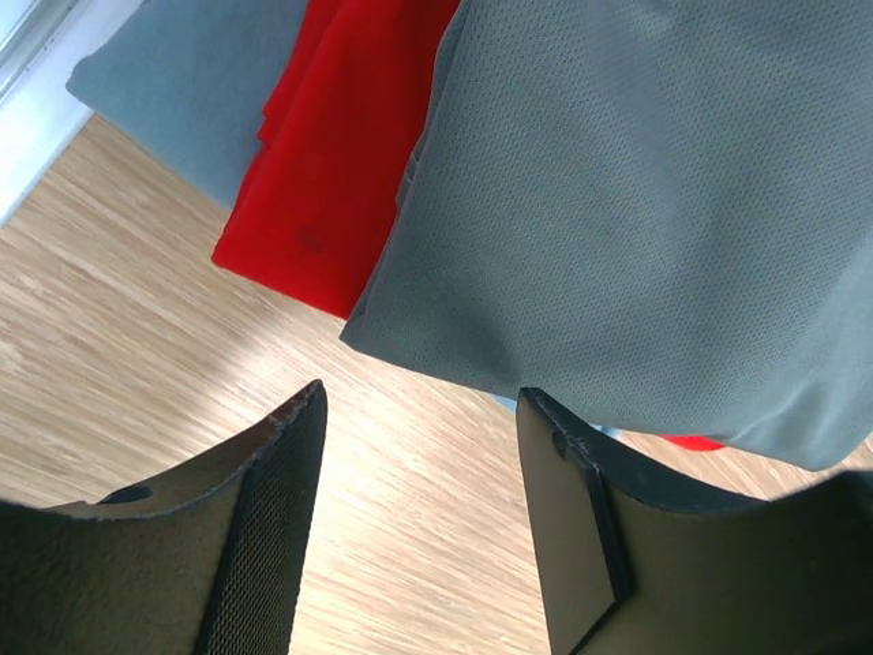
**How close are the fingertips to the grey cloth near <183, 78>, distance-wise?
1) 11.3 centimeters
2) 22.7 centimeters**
1)

